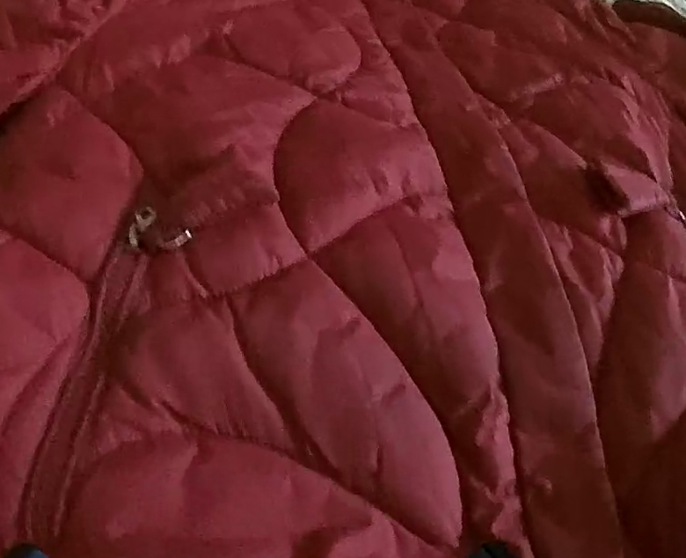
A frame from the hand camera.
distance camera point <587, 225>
0.262 m
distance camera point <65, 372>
0.178 m
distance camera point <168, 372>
0.190 m
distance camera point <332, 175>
0.255 m
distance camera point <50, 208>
0.222 m
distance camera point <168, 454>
0.171 m
